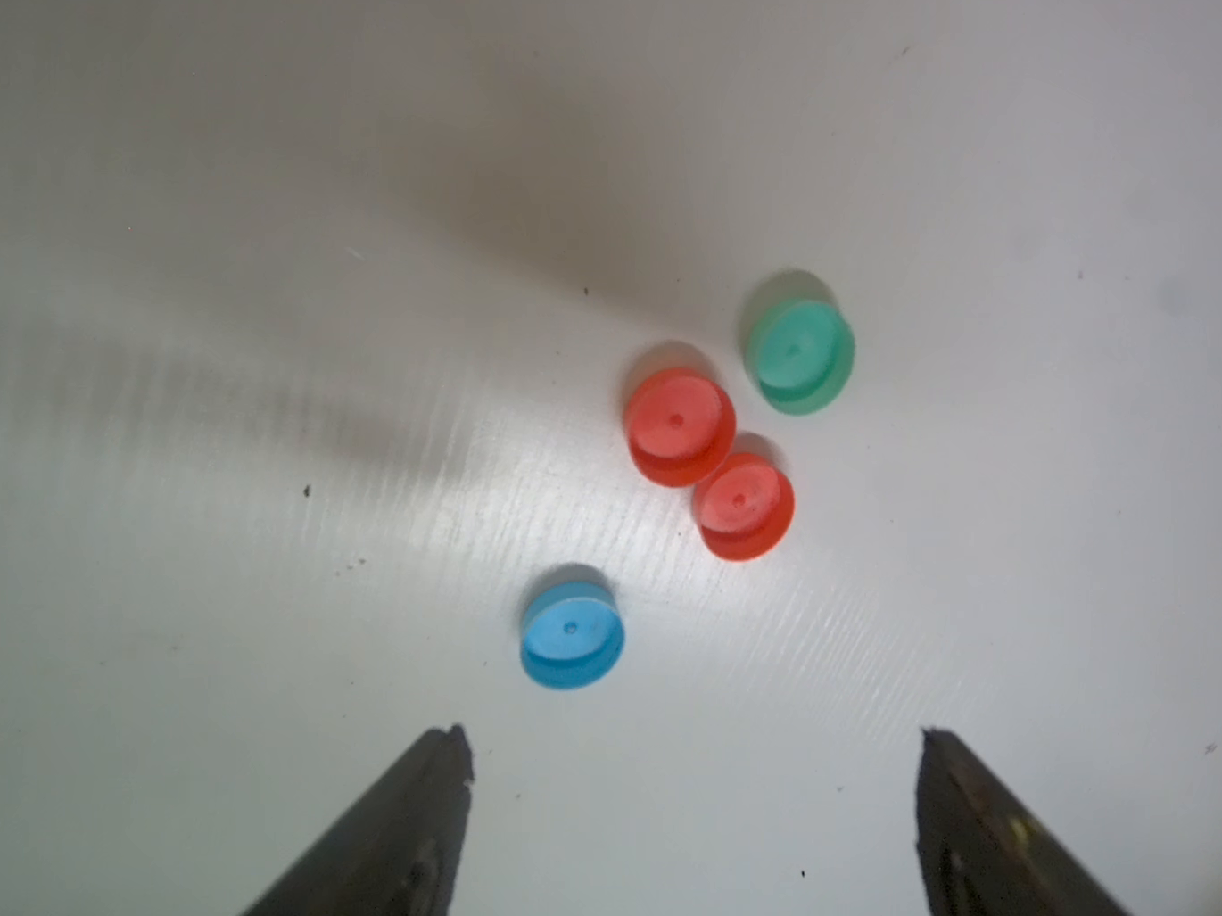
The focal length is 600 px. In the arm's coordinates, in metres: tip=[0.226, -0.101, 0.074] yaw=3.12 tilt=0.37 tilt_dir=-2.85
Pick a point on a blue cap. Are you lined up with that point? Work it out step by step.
Blue cap: pixel (572, 637)
Spot straight below the gripper: (601, 549)
Offset right in the image ≈ -0.010 m
Offset up in the image ≈ -0.022 m
Image right, in the arm's axes = (cos(yaw), sin(yaw)) = (cos(3.12), sin(3.12)) = (-1.000, 0.022)
Image up, in the arm's axes = (-sin(yaw), cos(yaw)) = (-0.022, -1.000)
Move = offset right × image right + offset up × image up = -0.010 × (-1.000, 0.022) + (-0.022) × (-0.022, -1.000) = (0.010, 0.022) m
Target = tip + move = (0.226, -0.101) + (0.010, 0.022) = (0.236, -0.079) m
Distance to move = √(0.010² + 0.022²) = 0.024 m
Lined up (within 0.02 m)? 0.024 ≥ 0.02, so no
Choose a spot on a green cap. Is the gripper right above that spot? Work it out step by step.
Green cap: pixel (800, 354)
Spot straight below the gripper: (601, 549)
Offset right in the image ≈ 0.051 m
Offset up in the image ≈ 0.044 m
Image right, in the arm's axes = (cos(yaw), sin(yaw)) = (cos(3.12), sin(3.12)) = (-1.000, 0.022)
Image up, in the arm's axes = (-sin(yaw), cos(yaw)) = (-0.022, -1.000)
Move = offset right × image right + offset up × image up = 0.051 × (-1.000, 0.022) + 0.044 × (-0.022, -1.000) = (-0.052, -0.043) m
Target = tip + move = (0.226, -0.101) + (-0.052, -0.043) = (0.174, -0.144) m
Distance to move = √((-0.052)² + (-0.043)²) = 0.067 m
Lined up (within 0.02 m)? 0.067 ≥ 0.02, so no
